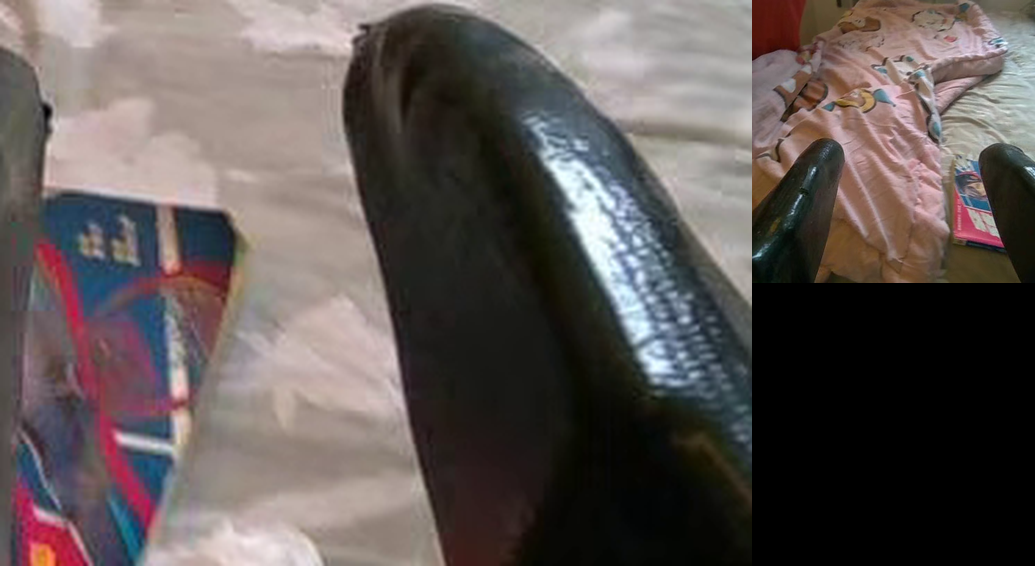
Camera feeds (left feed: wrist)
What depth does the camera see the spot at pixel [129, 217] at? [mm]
~325 mm
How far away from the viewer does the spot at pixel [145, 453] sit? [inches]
~11.4 in
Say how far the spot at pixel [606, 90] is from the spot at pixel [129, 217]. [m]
~0.183 m
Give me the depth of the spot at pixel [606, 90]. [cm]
~41.3 cm
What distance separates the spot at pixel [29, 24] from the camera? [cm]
~40.8 cm
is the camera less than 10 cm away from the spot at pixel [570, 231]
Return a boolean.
True
